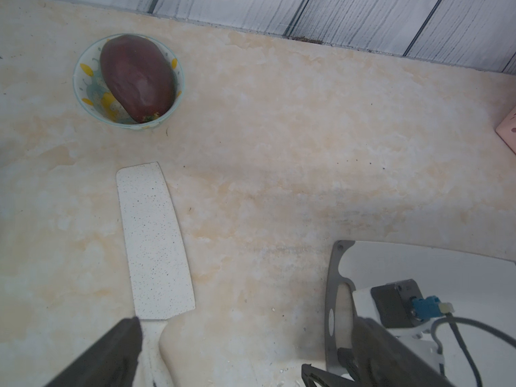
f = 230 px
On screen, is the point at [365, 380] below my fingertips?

yes

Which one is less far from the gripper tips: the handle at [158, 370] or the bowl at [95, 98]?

handle

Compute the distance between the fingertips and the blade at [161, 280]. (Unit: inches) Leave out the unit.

7.6

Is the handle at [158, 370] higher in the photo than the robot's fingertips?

no

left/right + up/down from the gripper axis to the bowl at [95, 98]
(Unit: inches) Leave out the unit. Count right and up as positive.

(-6.5, 2.3)

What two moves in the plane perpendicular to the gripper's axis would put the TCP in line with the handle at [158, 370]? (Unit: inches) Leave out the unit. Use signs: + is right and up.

(-3.3, -7.1)

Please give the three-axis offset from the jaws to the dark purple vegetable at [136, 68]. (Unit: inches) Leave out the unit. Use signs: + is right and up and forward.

(-4.2, 3.5, 8.1)

